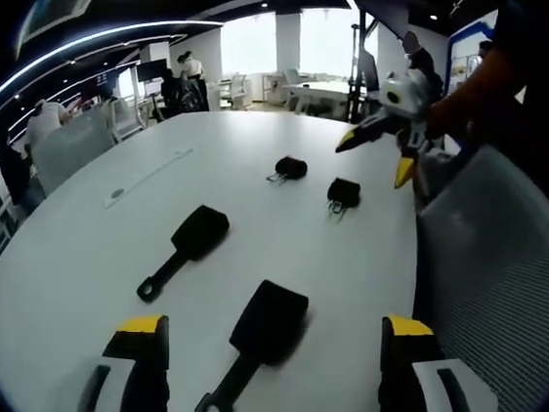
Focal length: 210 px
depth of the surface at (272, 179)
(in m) 0.383 m.
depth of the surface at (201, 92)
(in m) 2.769 m.
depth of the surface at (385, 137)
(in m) 0.596 m.
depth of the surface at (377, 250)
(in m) 0.246 m.
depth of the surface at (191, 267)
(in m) 0.234 m.
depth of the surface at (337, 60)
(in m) 3.474 m.
